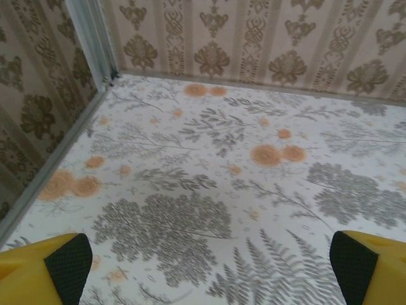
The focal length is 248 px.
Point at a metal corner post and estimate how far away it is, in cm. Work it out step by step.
Position in the image: (95, 38)
Endpoints: (82, 46), (107, 37)
Apparent size = sqrt((107 - 82)^2 + (46 - 37)^2) = 27 px
Real size: about 4.8 cm
Depth = focal length * real size / apparent size = 248 * 4.8 / 27 = 44.1 cm
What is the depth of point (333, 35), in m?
0.40
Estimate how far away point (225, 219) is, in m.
0.29
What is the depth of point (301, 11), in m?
0.38
